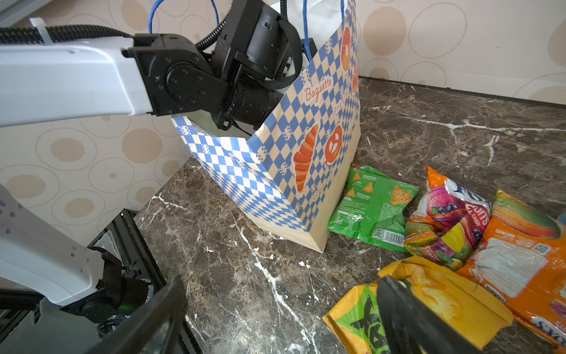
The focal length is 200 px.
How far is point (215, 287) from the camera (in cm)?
39.8
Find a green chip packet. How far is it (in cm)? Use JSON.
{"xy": [368, 219], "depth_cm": 32.9}
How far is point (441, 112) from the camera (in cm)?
43.3
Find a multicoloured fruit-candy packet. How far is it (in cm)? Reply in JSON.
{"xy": [447, 224], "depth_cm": 29.3}
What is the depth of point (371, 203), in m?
0.337
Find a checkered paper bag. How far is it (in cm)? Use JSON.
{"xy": [281, 172], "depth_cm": 20.1}
